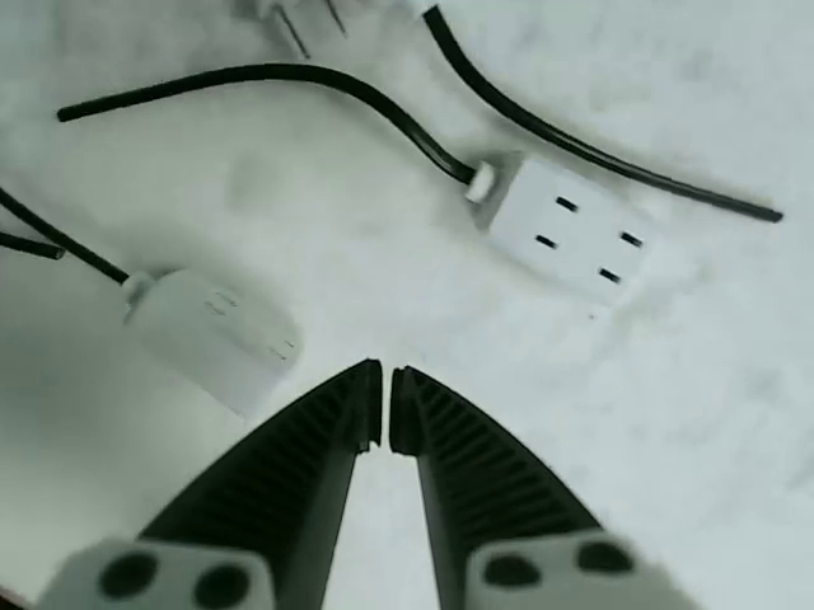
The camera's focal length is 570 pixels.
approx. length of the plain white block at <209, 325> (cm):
5
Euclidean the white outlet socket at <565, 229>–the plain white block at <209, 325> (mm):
109
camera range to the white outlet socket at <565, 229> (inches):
7
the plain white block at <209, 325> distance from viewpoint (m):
0.17
